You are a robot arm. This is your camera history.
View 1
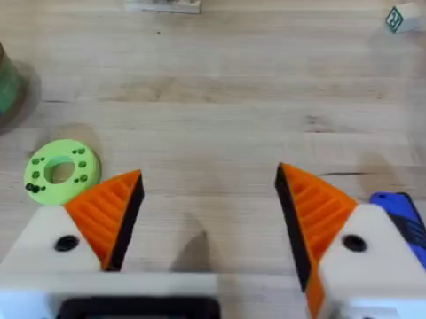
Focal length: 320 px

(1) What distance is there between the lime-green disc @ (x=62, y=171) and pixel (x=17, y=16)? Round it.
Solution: Around 31 cm.
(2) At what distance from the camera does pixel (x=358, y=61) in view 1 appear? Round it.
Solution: Around 48 cm.
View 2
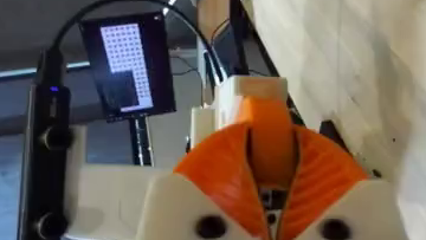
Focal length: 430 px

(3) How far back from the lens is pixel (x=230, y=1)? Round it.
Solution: Around 134 cm.
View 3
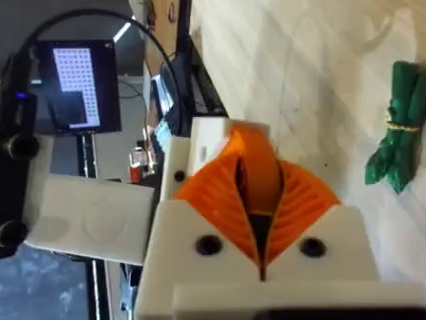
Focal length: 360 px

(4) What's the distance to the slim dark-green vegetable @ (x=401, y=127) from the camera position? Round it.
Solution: Around 25 cm.
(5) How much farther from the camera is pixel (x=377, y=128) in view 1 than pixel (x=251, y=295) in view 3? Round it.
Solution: 33 cm.
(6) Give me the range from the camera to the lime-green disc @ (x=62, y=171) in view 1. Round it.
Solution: Around 41 cm.
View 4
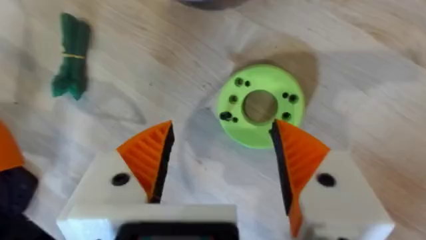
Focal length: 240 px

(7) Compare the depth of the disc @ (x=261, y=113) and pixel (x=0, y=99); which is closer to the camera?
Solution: The disc @ (x=261, y=113).
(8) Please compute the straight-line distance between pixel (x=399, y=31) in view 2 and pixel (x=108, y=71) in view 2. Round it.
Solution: Around 161 cm.
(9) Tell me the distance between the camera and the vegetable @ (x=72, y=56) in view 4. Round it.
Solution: Around 29 cm.
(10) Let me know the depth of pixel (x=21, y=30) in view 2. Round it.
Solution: Around 258 cm.
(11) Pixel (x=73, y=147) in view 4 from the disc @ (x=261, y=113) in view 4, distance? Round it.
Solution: Around 26 cm.
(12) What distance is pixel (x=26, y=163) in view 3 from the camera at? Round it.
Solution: Around 28 cm.
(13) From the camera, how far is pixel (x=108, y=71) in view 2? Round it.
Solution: Around 184 cm.
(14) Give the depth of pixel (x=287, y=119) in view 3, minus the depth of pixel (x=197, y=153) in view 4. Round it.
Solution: 15 cm.
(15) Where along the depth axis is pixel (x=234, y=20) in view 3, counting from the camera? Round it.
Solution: Around 57 cm.
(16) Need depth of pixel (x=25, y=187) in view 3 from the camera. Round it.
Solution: Around 28 cm.
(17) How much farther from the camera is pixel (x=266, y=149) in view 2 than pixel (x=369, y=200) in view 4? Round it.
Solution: 8 cm.
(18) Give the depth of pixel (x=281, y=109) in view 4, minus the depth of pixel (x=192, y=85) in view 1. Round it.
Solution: -22 cm.
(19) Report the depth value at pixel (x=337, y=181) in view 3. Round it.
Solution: Around 36 cm.
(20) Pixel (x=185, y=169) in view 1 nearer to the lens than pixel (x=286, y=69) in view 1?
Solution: Yes.
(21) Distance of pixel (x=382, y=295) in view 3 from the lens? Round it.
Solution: Around 10 cm.
